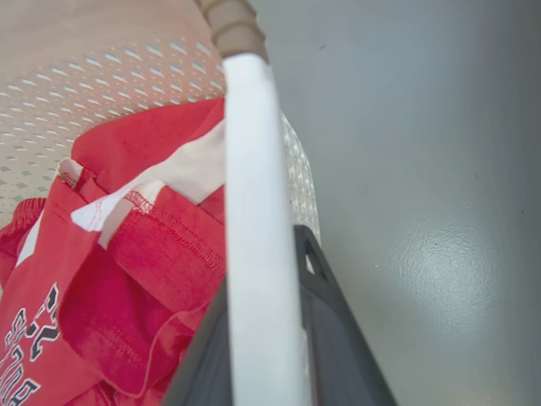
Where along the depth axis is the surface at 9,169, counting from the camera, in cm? 23.5 centimetres
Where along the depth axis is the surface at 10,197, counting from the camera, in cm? 24.6 centimetres
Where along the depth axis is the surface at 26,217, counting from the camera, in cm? 23.9 centimetres
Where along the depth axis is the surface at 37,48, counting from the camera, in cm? 16.3 centimetres
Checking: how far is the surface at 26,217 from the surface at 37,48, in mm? 138 millimetres
